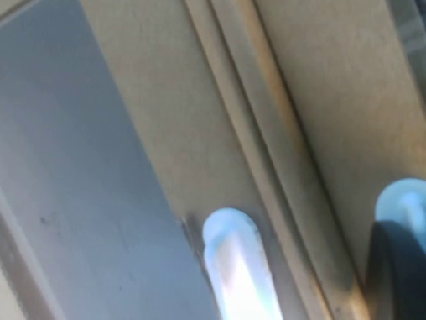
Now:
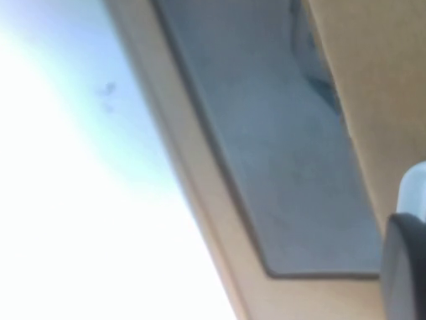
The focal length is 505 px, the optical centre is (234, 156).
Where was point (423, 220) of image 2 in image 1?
moved
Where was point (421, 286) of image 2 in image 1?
on the gripper
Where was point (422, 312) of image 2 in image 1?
on the gripper
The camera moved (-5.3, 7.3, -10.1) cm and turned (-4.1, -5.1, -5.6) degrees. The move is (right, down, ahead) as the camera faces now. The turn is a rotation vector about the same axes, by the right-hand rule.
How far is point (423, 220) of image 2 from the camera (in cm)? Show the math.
Same point in image 1: it moved, so can't triangulate
Depth: about 11.2 cm
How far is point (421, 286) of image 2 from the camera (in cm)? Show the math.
Same point in image 1: it moves with the camera, so can't triangulate
Depth: about 8.3 cm
